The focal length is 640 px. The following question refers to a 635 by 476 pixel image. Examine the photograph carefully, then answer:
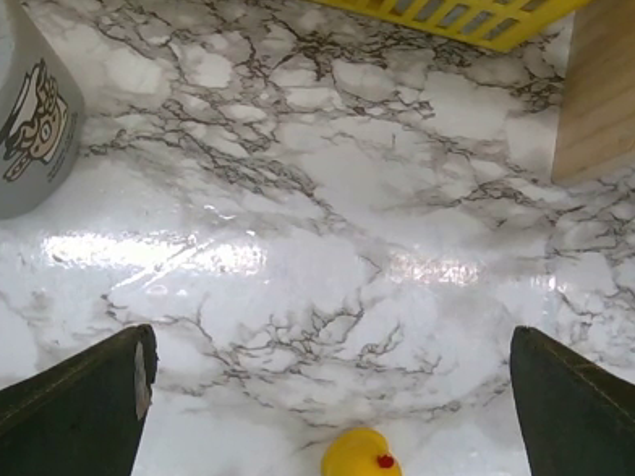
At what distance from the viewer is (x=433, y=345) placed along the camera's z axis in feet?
1.248

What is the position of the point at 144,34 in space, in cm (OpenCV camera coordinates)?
(-10.1, -11.9, 38.3)

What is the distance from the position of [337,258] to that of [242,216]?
0.062m

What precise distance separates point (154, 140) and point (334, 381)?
17.5 cm

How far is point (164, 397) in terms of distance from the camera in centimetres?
36.0

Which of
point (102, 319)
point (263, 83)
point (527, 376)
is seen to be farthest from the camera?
point (263, 83)

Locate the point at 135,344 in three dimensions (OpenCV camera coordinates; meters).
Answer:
(-0.040, 0.023, 0.140)

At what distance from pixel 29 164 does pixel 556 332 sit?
0.313m

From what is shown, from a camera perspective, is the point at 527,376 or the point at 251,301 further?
the point at 251,301

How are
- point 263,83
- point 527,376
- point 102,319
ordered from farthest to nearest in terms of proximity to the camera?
point 263,83, point 102,319, point 527,376

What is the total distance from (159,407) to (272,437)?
6.6cm

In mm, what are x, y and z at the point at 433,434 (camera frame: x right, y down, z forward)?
(70, 119, 374)

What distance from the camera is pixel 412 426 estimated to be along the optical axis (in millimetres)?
373

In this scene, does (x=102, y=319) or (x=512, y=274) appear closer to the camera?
(x=102, y=319)

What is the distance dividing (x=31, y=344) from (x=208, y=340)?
0.095m

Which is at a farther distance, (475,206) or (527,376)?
(475,206)

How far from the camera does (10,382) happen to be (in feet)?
1.156

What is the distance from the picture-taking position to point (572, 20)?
41.7cm

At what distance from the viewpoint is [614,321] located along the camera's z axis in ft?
1.297

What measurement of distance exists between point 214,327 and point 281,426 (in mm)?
69

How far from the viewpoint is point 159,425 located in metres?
0.358

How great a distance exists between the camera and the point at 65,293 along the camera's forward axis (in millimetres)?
361

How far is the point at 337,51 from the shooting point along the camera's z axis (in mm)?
396
